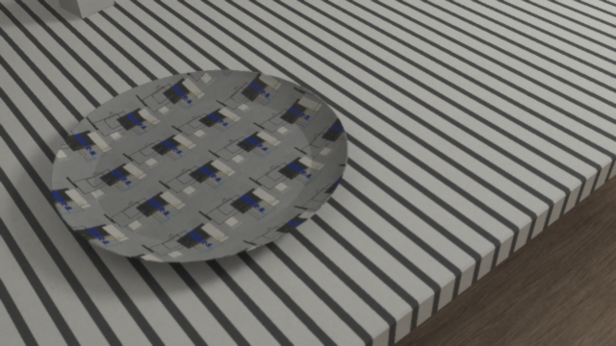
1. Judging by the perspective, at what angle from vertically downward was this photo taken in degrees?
48°
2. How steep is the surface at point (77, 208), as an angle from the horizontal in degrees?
23°
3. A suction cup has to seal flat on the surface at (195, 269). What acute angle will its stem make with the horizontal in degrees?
90°
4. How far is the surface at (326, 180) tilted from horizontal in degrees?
24°
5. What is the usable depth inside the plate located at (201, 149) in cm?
1.3 centimetres
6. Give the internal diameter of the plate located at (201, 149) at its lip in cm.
24.2 centimetres
